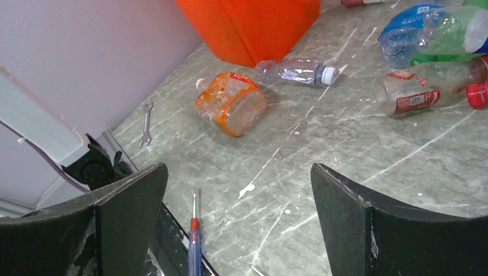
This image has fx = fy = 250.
Please say if the slim blue-handled screwdriver is on the left or right of the tool. Answer in a sentence.
Pretty sure it's left.
Please say if the crushed orange-labelled bottle is on the left or right of the tool. Answer in a sentence.
Pretty sure it's left.
Please say if the red cap seen at (476, 90) is on the left or right of the tool. Answer in a sentence.
Pretty sure it's right.
